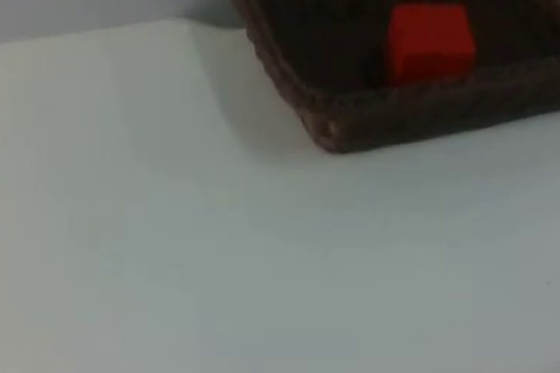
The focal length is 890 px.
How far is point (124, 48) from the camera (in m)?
0.699
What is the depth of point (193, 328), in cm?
52.5
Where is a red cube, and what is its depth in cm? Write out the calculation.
Location: (431, 42)
Opposite edges: (388, 44), (475, 44)
Size in the image = 475 - 388 = 87 px
Actual size ≈ 5.8 cm
Distance from the camera = focal length · actual size / size in the image = 890 · 5.8 / 87 = 59.3 cm
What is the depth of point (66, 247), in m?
0.565
